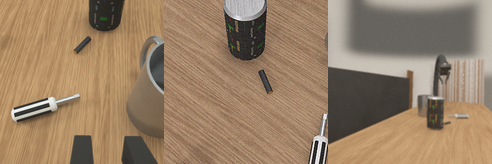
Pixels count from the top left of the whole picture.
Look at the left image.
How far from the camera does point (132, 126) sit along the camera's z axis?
26.9 cm

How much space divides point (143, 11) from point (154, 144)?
10.95 inches

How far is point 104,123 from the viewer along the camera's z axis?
0.27 meters

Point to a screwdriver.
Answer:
(40, 107)

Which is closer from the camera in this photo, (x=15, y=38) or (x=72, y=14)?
(x=15, y=38)

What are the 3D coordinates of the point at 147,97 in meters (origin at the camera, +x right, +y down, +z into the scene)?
(0.071, 0.017, 0.197)

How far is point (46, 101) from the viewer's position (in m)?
0.27

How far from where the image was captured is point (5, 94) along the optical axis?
30.2 cm

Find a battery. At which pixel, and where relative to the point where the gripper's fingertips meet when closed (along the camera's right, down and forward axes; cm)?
[82, 45], offset (-1.1, -10.0, 25.6)

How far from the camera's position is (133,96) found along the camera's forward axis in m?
0.24

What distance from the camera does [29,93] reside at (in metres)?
0.30

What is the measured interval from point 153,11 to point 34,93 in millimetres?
304

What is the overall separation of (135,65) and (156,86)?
0.15 meters

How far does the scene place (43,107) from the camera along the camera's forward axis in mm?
263

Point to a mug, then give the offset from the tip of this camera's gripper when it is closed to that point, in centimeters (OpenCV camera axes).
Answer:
(150, 98), offset (6.1, -1.3, 11.0)

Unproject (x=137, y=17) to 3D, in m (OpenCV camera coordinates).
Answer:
(0.117, -0.137, 0.382)

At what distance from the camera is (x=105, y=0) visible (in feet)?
0.98

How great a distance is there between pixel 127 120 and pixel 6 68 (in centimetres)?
23.6

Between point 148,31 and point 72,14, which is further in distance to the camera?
point 72,14
